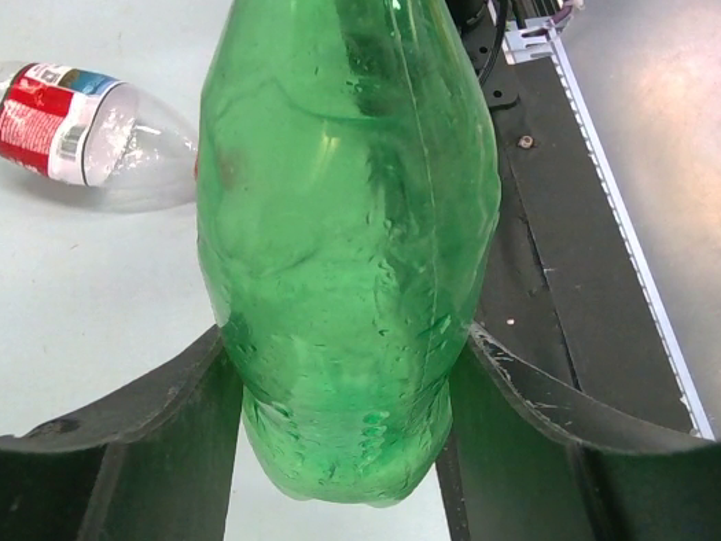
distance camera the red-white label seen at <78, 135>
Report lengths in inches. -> around 13.3 in
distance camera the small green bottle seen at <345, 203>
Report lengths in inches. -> around 3.3 in
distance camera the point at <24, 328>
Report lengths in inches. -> around 13.4 in
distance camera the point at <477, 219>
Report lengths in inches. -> around 3.9 in
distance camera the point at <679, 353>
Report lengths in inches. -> around 12.8 in
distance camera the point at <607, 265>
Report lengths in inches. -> around 13.5 in
